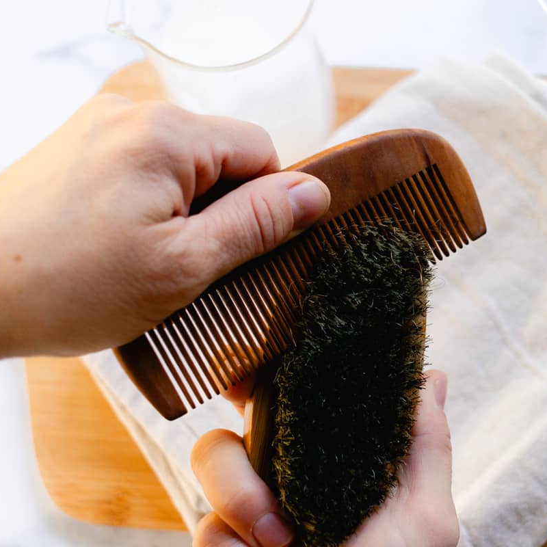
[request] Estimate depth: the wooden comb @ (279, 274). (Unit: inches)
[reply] 14.2 in
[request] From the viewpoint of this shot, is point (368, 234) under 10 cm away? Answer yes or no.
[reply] no
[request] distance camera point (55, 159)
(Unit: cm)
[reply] 32.7 cm
